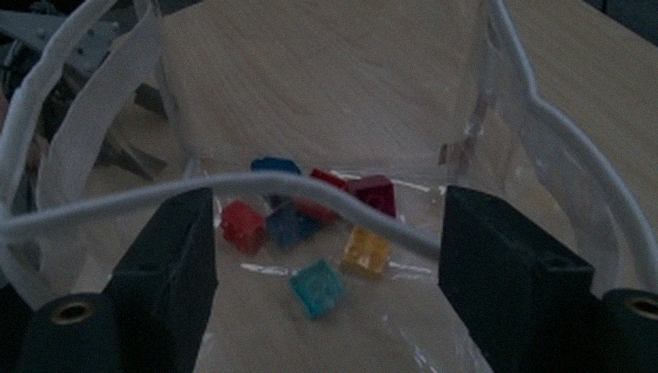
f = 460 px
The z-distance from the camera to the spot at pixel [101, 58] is 12.5 in.
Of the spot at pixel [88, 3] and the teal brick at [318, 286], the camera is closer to the spot at pixel [88, 3].
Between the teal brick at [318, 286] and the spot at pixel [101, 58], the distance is 9.0 in.
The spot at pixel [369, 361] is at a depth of 12.9 in.
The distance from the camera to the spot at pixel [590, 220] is 7.3 in.
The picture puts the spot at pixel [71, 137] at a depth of 9.2 in.
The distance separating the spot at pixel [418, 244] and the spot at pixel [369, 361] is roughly 8.1 in.
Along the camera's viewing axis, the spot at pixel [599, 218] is 7.0 in out.
